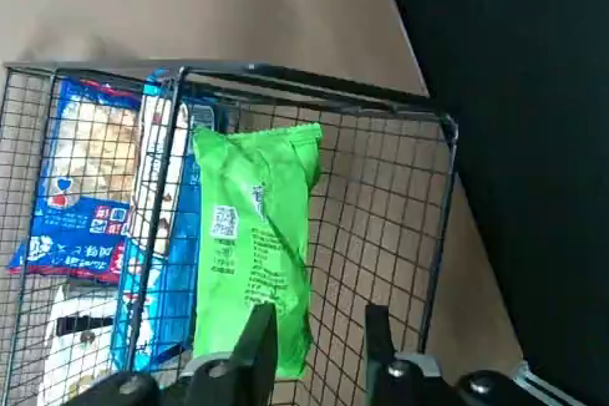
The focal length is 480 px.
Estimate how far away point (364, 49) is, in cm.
66.1
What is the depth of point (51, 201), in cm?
44.9
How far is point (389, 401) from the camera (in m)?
0.095
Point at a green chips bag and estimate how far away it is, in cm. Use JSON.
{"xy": [255, 242], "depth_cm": 17.5}
